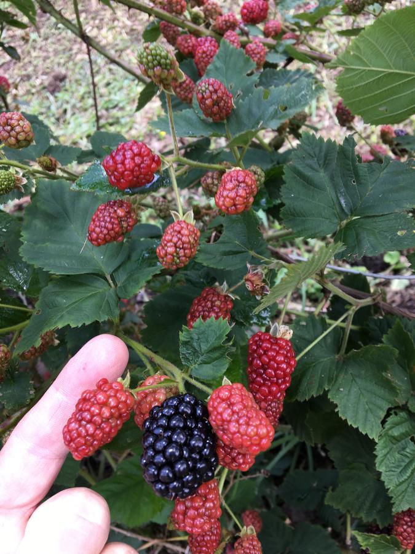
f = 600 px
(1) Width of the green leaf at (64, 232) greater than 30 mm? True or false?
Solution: True.
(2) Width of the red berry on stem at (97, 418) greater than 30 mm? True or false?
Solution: False.
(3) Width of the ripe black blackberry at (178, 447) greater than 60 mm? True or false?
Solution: False.
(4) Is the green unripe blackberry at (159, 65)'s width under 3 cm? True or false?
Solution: True.
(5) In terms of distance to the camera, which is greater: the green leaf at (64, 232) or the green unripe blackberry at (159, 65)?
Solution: The green leaf.
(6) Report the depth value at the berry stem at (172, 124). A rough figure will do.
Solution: 21 cm.
